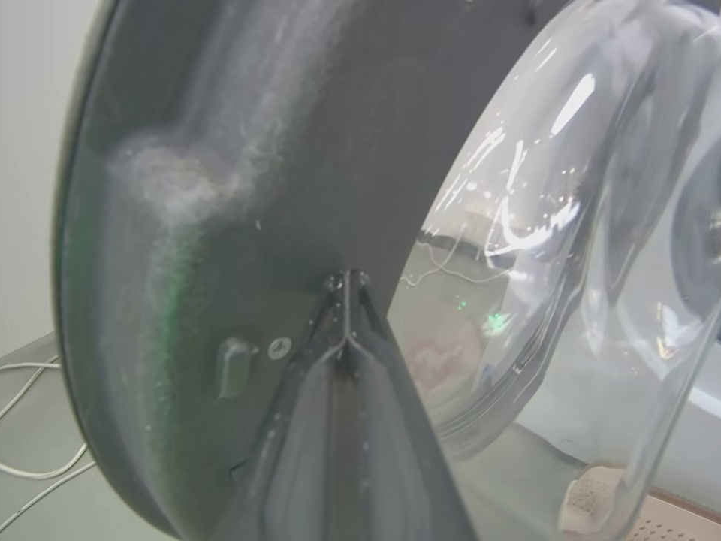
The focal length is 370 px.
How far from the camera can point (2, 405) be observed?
2.073ft

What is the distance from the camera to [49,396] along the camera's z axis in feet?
2.169

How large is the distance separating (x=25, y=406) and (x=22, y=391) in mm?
46

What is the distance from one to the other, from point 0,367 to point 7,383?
0.034 metres

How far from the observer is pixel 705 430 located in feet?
1.511

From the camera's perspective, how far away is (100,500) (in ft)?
1.798

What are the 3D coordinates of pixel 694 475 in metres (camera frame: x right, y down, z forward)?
(0.457, 0.281, 0.494)

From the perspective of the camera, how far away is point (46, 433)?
603 millimetres

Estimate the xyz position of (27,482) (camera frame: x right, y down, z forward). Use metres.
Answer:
(-0.512, 0.328, 0.537)

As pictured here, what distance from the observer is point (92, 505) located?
0.542 m

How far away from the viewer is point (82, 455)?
1.919 feet

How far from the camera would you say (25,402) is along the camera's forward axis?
643 mm

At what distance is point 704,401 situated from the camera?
1.487 feet

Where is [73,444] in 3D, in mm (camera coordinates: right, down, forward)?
(-478, 291, 595)
